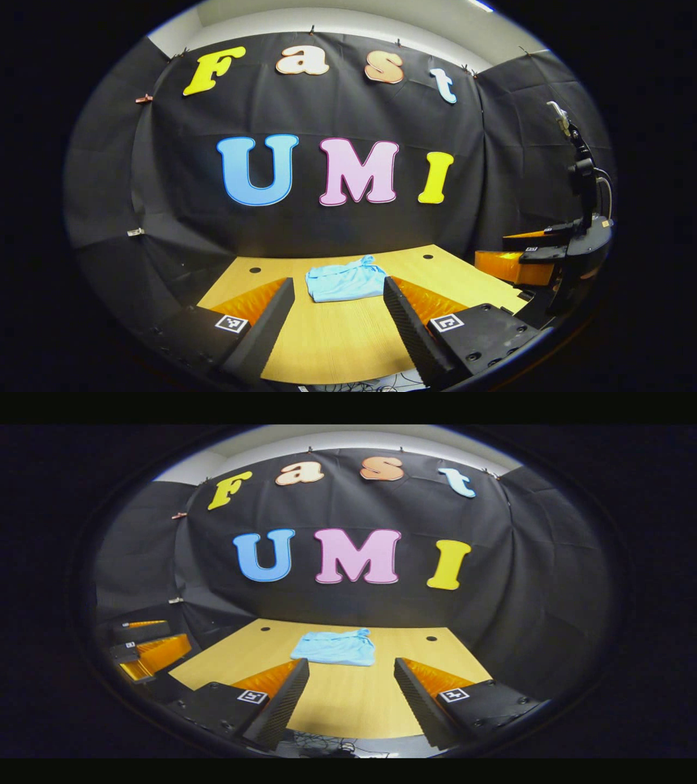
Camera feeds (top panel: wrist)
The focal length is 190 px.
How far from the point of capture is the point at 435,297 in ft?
0.323

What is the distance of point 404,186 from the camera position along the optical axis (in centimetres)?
86.1

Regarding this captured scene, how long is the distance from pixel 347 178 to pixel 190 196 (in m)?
0.703

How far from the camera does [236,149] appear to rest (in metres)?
0.631

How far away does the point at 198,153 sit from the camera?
0.578 m

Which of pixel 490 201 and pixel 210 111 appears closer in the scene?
pixel 210 111

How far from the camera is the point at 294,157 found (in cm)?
70.7

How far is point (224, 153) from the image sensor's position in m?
0.617

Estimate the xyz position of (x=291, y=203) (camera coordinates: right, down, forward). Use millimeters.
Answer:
(-230, 34, 733)

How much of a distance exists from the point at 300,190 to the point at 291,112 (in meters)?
0.366

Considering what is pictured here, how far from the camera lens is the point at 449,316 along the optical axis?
0.064 meters

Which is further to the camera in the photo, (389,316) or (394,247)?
(394,247)

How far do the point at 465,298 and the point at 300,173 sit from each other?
808 mm

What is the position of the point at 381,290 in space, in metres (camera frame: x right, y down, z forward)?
(0.115, 0.366, 0.565)

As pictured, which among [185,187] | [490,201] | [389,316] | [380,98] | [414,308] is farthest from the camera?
[490,201]

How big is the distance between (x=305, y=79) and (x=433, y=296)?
909 mm

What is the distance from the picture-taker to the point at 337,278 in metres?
0.662

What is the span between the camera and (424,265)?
74.1 cm

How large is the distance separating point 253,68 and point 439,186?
45.10 inches

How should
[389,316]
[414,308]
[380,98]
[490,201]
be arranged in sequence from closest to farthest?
[414,308] → [389,316] → [380,98] → [490,201]

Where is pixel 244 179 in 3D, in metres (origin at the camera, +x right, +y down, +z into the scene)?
(-0.402, -0.075, 0.655)

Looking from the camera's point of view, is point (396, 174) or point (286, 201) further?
point (396, 174)

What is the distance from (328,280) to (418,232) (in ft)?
1.829
